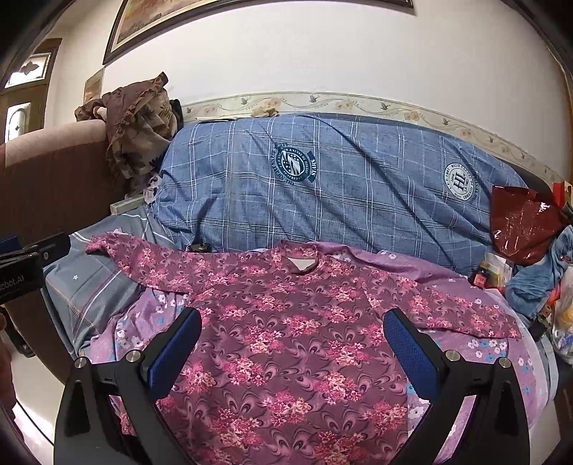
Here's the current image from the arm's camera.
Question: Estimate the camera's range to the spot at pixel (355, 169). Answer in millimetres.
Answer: Approx. 595 millimetres

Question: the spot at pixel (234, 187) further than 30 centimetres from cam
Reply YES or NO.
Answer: YES

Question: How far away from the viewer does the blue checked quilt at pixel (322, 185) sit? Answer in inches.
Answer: Approx. 24.1 inches

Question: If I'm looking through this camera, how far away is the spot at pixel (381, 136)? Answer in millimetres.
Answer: Approx. 590 millimetres

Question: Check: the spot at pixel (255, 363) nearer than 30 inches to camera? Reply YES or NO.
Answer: YES

